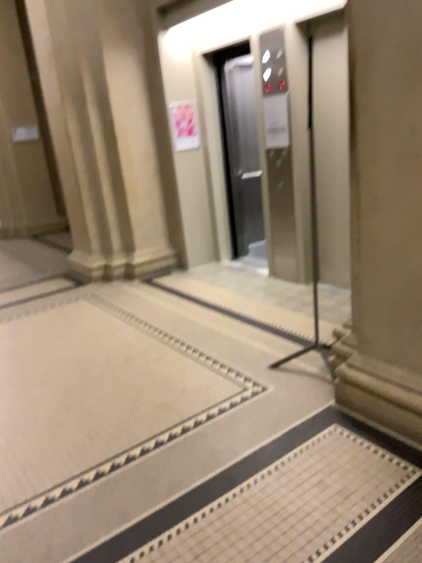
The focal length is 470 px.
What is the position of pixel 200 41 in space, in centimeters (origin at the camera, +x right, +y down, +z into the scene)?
(-10, -232, 470)

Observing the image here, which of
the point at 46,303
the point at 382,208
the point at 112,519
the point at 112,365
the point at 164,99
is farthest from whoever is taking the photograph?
the point at 164,99

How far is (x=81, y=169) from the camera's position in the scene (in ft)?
16.4

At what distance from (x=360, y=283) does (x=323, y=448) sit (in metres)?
0.87

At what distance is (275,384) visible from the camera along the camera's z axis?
2.67 metres

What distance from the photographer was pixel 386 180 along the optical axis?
207cm

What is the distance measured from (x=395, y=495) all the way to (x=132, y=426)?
1275 millimetres

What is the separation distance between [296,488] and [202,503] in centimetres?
39

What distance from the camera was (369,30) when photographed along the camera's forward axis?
6.35ft

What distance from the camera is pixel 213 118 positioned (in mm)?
4941

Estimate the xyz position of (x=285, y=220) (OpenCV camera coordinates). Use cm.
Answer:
(71, -52, 443)

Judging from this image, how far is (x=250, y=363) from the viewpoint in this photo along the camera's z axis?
2.93 m

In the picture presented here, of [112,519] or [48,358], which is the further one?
[48,358]

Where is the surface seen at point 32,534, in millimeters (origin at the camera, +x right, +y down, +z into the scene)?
(-684, 1001, 1825)

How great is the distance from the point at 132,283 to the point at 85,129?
5.58 feet

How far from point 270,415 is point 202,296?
183cm

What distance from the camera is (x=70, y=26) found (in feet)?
15.3

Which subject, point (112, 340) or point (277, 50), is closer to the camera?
point (112, 340)

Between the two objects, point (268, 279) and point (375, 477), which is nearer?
point (375, 477)

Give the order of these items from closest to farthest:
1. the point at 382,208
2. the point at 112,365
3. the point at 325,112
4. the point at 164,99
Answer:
the point at 382,208 < the point at 112,365 < the point at 325,112 < the point at 164,99

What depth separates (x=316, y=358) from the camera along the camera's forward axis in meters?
2.88

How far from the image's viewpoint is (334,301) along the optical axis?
11.7ft

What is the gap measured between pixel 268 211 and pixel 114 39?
2.24 meters
